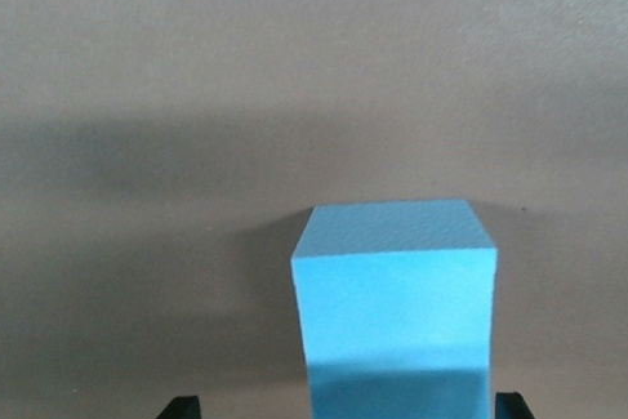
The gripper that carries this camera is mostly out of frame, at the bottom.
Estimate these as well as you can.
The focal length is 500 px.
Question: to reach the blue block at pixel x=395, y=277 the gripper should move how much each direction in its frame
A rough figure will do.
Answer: The blue block at pixel x=395, y=277 is 1 inch right, 2 inches up and 1 inch back.

